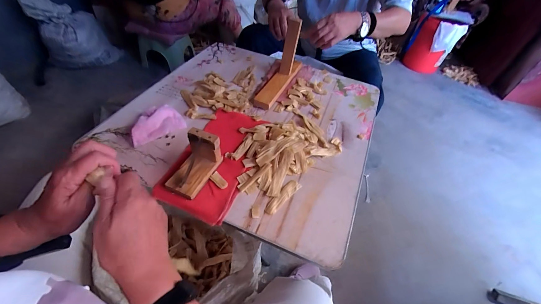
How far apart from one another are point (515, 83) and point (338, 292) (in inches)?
75.36

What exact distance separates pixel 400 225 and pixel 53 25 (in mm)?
1888

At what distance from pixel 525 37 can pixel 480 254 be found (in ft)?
5.20

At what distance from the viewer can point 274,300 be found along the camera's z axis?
15.82 inches

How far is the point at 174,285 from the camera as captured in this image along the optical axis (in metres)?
0.26

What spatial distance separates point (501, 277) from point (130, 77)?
79.22 inches

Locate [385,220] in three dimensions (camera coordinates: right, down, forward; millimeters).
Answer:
(466, 279, 990)

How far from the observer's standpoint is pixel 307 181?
511mm

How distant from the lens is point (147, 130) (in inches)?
21.63

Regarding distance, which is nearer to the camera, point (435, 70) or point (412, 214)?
point (412, 214)

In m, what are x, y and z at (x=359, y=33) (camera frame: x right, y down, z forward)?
(0.280, -0.374, 0.769)

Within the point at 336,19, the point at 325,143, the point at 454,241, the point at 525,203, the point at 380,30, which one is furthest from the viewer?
the point at 525,203

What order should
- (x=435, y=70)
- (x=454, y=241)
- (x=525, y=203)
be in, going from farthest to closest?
(x=435, y=70) > (x=525, y=203) > (x=454, y=241)

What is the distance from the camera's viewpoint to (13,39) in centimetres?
114.5

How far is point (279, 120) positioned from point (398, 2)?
618 mm

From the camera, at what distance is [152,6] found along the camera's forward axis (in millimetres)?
1123

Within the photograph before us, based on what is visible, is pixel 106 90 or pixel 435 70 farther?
pixel 435 70

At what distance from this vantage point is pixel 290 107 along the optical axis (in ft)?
2.18

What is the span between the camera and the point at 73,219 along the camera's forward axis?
0.29m

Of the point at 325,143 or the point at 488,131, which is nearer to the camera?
the point at 325,143

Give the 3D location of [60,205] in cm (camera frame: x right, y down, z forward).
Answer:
(-23.5, 6.0, 27.3)

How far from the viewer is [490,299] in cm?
83.4

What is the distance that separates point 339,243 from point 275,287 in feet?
0.46
